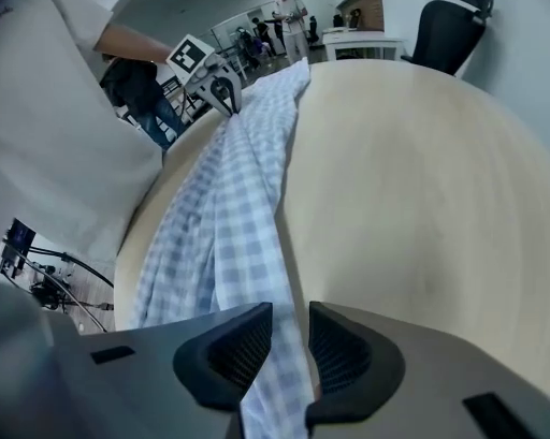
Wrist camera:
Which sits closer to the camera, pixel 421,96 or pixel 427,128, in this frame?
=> Pixel 427,128
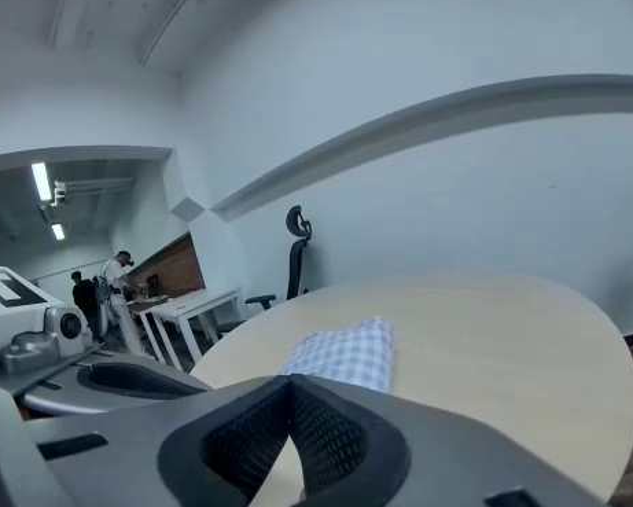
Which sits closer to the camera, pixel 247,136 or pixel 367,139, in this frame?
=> Pixel 367,139
